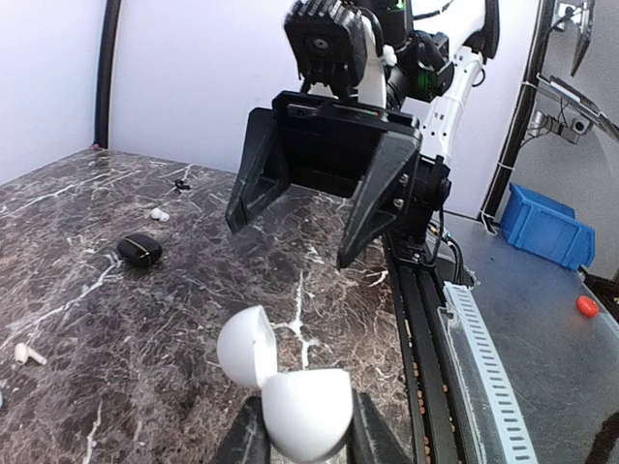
The z-distance from the camera to the surface at column 381, row 388 is 27.0 cm.
The z-distance from the camera to the surface at column 219, row 324 is 30.2 cm.
The camera depth at the surface at column 23, row 199 is 40.8 cm.
In camera coordinates, the surface at column 459, row 414 has a depth of 25.0 cm.
